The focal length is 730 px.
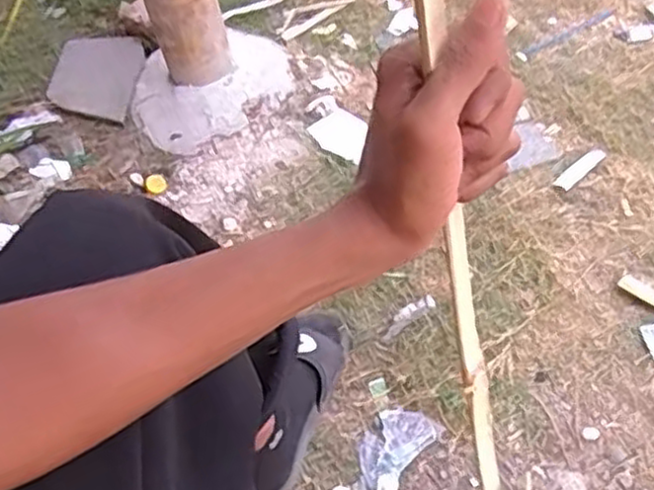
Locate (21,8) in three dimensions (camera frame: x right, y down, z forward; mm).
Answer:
(-614, -473, 1536)

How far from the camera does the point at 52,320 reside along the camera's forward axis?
314mm

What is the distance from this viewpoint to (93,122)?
1297 mm

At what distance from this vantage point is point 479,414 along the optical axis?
0.542 meters

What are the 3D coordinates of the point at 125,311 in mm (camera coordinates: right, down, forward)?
(-86, 29, 317)

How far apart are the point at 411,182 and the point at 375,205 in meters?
0.019

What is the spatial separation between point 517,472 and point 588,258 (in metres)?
0.340

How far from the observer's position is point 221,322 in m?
0.325

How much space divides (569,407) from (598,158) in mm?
442

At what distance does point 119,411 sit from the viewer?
0.319 metres

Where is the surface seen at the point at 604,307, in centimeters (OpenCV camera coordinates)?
(35.7, 8.1, 92.5)

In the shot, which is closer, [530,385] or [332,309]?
[530,385]

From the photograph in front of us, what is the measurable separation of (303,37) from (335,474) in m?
0.857

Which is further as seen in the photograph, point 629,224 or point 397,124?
point 629,224

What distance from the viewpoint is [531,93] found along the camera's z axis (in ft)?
4.036

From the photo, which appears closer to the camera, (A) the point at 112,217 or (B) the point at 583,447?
(A) the point at 112,217

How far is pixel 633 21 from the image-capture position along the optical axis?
1360 mm

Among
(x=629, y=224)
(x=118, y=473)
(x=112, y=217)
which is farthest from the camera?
(x=629, y=224)

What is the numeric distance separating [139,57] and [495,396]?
933mm

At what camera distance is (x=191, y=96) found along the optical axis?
124.9 cm

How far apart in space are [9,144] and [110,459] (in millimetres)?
1038

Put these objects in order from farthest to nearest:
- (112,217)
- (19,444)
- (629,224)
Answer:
(629,224)
(112,217)
(19,444)

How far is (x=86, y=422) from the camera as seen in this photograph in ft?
1.024
